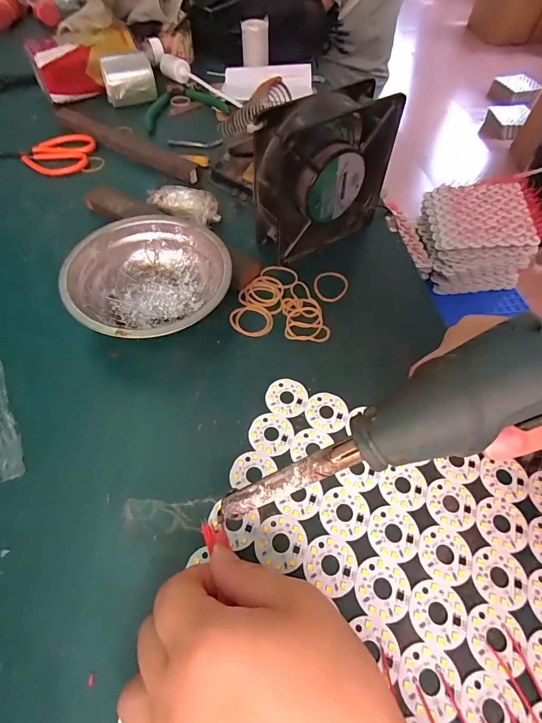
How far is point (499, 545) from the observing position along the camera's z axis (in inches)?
8.58

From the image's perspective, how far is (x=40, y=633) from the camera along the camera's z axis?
7.46 inches

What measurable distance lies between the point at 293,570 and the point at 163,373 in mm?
165

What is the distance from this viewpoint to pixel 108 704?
0.571 ft

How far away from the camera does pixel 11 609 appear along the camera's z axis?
195 mm

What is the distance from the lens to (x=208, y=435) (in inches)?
9.98

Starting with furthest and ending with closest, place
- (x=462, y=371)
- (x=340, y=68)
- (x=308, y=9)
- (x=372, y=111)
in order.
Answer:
1. (x=340, y=68)
2. (x=308, y=9)
3. (x=372, y=111)
4. (x=462, y=371)

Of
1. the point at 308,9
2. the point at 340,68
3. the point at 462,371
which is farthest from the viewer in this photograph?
the point at 340,68

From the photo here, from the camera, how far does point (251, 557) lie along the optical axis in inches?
8.28

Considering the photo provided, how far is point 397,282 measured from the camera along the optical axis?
33.8cm

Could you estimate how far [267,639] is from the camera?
13.7 cm

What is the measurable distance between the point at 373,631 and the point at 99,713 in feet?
0.462

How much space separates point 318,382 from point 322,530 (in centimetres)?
10.4

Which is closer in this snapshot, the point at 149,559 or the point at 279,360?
the point at 149,559

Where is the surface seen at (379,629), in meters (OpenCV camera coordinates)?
(0.058, 0.144, 0.194)

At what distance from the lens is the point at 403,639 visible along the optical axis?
7.58 inches

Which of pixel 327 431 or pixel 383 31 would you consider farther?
pixel 383 31

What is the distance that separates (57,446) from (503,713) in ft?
0.949

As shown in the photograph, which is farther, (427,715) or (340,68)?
(340,68)

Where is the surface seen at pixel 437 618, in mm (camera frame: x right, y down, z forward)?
(91, 141, 198)

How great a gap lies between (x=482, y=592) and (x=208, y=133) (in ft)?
1.900

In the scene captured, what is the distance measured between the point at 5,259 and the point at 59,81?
326mm

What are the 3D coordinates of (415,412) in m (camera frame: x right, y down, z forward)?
(0.061, 0.021, 0.151)
